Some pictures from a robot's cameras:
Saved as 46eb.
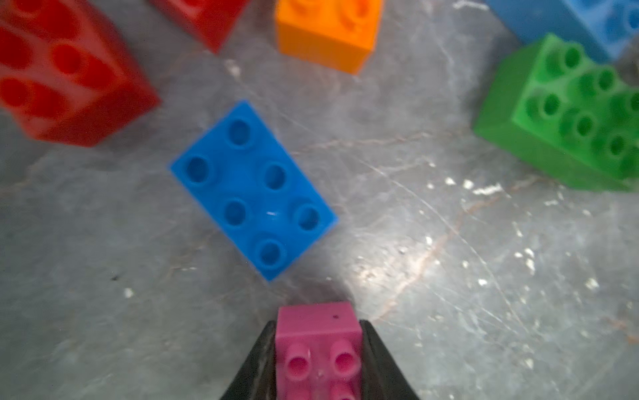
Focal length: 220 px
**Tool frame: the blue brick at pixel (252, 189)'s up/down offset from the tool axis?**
up: 0.059 metres

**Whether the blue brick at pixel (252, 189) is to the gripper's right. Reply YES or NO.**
NO

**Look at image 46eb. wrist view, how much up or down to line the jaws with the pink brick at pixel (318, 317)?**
up: 0.011 metres

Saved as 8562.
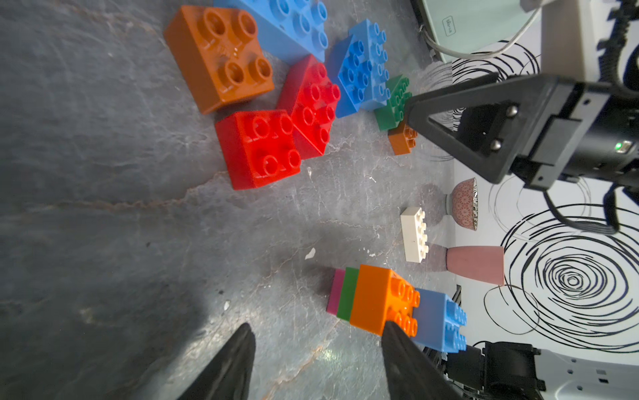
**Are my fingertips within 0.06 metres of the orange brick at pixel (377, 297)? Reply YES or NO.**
YES

